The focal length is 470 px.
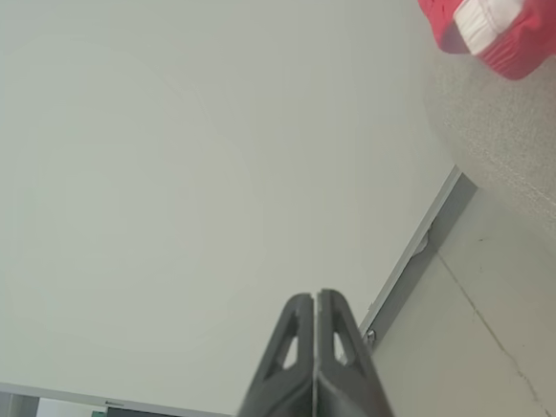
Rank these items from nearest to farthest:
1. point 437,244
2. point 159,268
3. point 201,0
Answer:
point 201,0 → point 159,268 → point 437,244

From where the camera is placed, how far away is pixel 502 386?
634mm

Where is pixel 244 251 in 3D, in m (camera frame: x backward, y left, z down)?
(-0.810, 0.057, 0.074)

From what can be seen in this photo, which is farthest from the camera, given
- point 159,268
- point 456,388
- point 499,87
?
point 159,268

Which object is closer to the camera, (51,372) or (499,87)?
(499,87)

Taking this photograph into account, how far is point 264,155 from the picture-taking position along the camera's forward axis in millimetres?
742

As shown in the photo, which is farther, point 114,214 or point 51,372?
point 51,372

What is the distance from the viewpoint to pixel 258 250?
0.81 meters

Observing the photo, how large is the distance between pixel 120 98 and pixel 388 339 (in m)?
0.67

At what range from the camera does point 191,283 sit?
0.82 meters

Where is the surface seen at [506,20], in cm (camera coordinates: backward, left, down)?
(-17.4, -8.4, -6.9)

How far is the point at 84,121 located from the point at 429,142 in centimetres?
52.1

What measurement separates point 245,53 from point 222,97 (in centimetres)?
6.8

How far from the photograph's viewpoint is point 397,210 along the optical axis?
32.21 inches

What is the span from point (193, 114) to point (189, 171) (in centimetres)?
8.7

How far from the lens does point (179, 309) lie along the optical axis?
2.767ft

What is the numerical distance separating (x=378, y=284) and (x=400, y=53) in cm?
41.4

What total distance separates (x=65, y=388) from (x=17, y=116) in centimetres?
51.6

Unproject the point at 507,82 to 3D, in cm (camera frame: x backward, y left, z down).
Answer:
(-27.8, -13.6, -7.5)

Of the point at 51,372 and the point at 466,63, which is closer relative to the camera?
the point at 466,63

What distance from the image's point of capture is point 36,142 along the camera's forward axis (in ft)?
2.27

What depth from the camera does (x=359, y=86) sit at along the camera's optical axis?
716 millimetres

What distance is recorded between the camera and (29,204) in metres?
0.73
